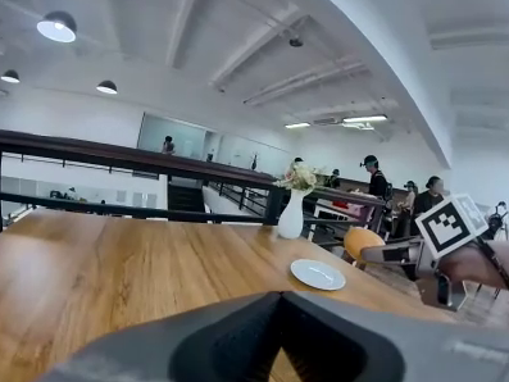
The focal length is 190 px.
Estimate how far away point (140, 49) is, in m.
3.79
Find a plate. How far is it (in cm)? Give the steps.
Location: (316, 272)
Edges: (290, 267), (345, 283)
Size in pixels = √((345 - 290)² + (283 - 267)²) = 57 px
Real size ≈ 15.7 cm
Distance from the camera = focal length × real size / size in pixels = 190 × 15.7 / 57 = 52.3 cm
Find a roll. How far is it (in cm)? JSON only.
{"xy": [362, 242], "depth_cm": 36.1}
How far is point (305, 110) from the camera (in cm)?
554.3
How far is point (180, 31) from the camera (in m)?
3.15
